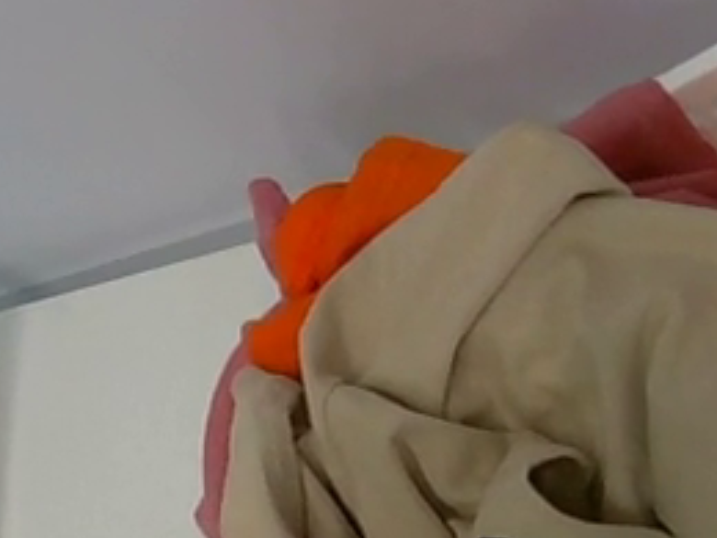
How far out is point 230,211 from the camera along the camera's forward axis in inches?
24.65

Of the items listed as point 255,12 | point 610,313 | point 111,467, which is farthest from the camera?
point 111,467

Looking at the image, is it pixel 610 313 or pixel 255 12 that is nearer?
pixel 610 313

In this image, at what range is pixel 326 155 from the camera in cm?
58.5

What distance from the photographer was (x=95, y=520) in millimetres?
581

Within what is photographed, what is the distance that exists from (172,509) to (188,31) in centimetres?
24.4

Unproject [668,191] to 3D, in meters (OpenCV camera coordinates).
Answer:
(0.113, -0.027, 0.433)

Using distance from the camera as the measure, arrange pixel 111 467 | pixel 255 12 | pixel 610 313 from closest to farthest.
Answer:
1. pixel 610 313
2. pixel 255 12
3. pixel 111 467

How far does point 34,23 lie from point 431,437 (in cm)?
26.8

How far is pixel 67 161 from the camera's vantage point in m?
0.573

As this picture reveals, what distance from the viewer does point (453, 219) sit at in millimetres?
373

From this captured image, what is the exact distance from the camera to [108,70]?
0.513 metres

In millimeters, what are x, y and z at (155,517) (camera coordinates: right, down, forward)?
(-109, 133, 565)

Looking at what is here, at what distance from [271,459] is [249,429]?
18 millimetres

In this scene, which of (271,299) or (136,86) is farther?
(271,299)

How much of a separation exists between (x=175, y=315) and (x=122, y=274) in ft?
0.186

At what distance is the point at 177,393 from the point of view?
59.6 centimetres

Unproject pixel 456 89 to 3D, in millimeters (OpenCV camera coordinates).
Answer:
(44, -84, 548)

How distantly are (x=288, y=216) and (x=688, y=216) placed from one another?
16.8 centimetres

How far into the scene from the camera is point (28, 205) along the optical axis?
60.8 cm

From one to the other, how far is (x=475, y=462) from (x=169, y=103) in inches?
10.57

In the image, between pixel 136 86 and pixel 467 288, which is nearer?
pixel 467 288

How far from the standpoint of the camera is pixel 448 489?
0.352m
